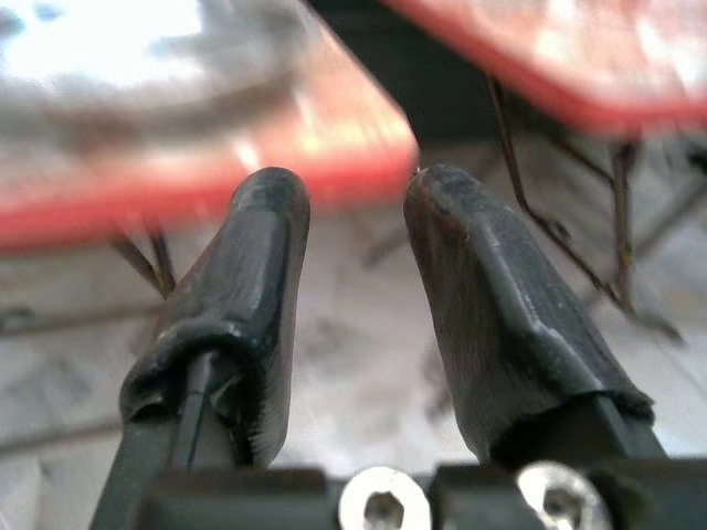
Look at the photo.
Prompt: Now determine: the spot at pixel 499,489 or the spot at pixel 83,357, which is farther from the camera? Format: JSON
Response: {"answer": "spot at pixel 83,357"}

Prompt: Is the spot at pixel 625,384 more in the foreground than the spot at pixel 44,494? Format: JSON
Response: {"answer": true}

Prompt: Find the distance between the spot at pixel 50,44 and the camera. (Unit: mm) No need to be exact. Format: JSON
Response: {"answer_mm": 261}

Prompt: Camera distance of the spot at pixel 524,71? (Unit: mm) No need to be exact. Format: JSON
Response: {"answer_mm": 269}

